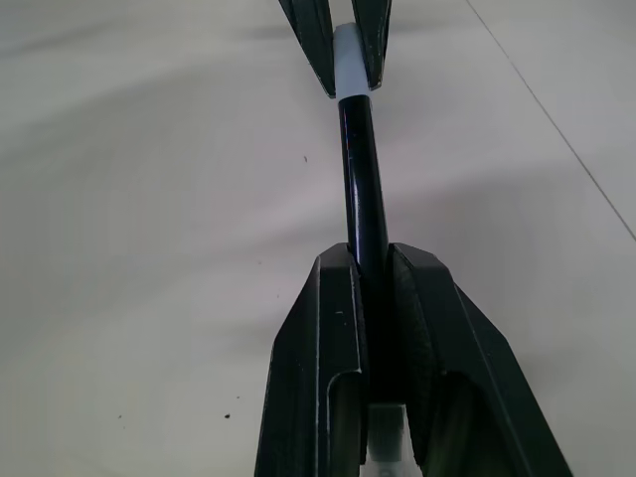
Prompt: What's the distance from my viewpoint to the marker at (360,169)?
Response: 10 cm

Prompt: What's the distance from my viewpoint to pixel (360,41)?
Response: 12 cm

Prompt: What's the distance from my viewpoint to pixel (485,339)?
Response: 6 cm

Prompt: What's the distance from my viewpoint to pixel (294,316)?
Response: 7 cm

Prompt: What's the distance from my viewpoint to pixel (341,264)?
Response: 8 cm

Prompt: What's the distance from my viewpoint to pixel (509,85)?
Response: 25 cm

